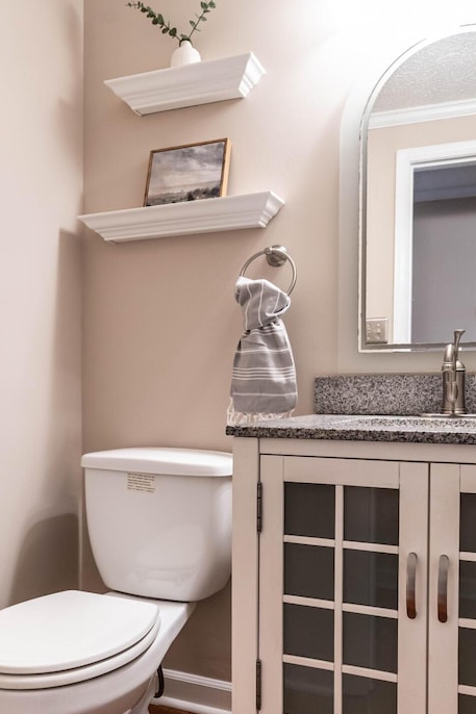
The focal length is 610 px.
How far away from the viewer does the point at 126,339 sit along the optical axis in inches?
77.1

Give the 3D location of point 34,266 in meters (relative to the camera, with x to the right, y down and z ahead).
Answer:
(-0.60, -0.26, 1.85)

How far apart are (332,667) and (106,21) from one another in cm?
201

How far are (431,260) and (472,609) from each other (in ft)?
2.87

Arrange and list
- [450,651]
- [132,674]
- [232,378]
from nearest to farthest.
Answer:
[450,651] < [132,674] < [232,378]

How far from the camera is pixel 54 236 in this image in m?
1.94

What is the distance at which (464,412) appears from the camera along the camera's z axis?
4.71ft

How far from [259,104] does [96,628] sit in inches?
56.9

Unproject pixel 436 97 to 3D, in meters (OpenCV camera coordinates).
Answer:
(0.50, -0.66, 1.58)

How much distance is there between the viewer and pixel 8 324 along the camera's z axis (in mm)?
1750

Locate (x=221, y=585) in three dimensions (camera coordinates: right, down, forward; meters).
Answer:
(-0.04, 0.62, 1.61)

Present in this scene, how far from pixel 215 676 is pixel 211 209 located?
4.45 ft

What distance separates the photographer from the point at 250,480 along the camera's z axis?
3.80 feet

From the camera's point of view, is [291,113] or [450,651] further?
[291,113]

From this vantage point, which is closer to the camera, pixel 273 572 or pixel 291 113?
pixel 273 572

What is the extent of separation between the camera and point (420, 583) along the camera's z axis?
1019mm

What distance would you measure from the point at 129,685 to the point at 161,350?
3.21 ft

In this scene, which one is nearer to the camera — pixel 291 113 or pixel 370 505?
pixel 370 505

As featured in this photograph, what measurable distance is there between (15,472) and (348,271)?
3.58ft

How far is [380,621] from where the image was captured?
1049 millimetres

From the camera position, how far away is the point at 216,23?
1.89m

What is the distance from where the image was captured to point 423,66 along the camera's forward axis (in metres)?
1.60

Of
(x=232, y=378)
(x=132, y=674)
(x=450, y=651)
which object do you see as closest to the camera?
(x=450, y=651)
